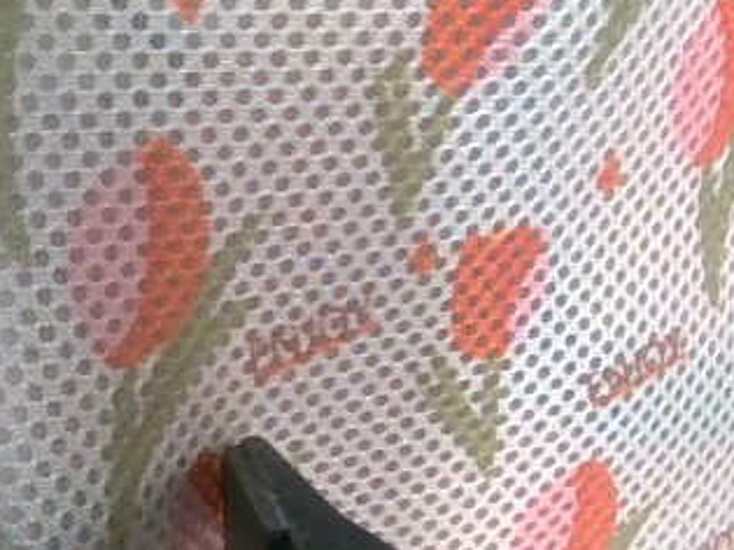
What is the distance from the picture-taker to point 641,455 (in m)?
0.193

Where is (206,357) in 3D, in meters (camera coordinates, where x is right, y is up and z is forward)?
(-0.022, -0.011, 0.139)

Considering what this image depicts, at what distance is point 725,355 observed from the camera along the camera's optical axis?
0.202 metres

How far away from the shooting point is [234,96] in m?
0.134

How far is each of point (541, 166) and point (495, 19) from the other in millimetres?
25

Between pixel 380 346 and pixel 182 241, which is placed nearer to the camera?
pixel 182 241

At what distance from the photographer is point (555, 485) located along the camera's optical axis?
0.182 m

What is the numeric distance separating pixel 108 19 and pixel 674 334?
0.116 metres

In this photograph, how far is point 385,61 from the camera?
14.5cm

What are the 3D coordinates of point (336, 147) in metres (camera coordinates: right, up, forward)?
(-0.005, 0.018, 0.145)

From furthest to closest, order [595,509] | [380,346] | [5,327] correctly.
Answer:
[595,509]
[380,346]
[5,327]

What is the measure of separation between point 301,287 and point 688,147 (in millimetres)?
76

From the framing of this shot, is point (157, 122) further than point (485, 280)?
No

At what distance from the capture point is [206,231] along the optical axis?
0.136 m

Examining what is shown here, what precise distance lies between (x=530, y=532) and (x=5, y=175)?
0.110 metres

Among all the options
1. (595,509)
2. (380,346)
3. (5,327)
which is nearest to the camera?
(5,327)

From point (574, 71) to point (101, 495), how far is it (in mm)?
95

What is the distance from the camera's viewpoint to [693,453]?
0.201 m

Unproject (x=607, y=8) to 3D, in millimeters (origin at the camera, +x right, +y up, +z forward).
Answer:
(34, 40, 165)

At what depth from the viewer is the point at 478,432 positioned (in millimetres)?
170

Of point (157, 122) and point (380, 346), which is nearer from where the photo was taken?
point (157, 122)

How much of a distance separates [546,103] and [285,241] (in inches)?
1.85

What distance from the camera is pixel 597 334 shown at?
181 mm
